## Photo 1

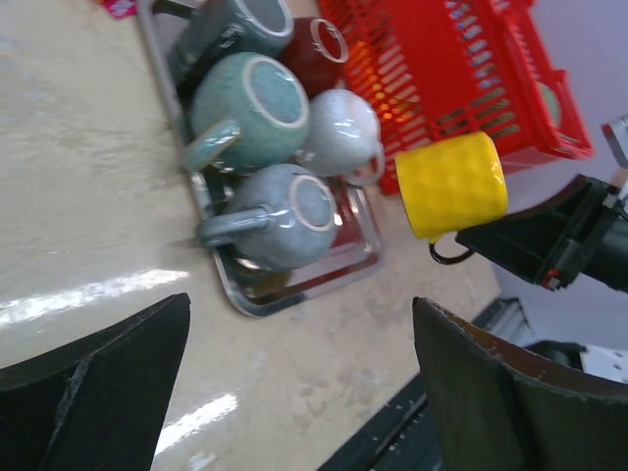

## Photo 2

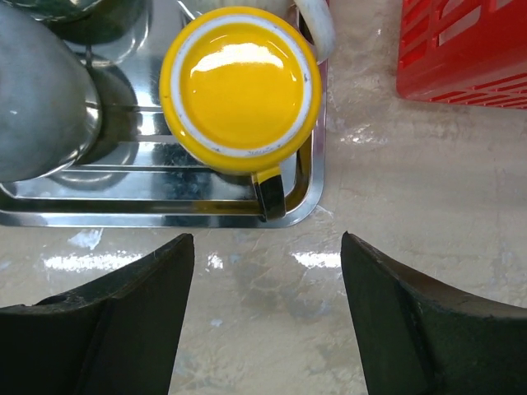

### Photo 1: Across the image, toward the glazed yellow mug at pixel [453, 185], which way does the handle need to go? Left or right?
right

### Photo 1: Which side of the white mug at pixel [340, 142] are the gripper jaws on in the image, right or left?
left

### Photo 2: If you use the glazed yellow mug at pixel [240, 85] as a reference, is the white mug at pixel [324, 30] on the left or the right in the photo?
right

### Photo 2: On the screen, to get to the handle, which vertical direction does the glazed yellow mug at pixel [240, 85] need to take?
down

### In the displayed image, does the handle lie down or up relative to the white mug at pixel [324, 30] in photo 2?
down

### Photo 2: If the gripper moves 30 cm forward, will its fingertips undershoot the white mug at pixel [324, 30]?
No.

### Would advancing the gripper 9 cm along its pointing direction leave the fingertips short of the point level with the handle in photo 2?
No.

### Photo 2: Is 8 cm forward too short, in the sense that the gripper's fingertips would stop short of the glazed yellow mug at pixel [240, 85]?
No.

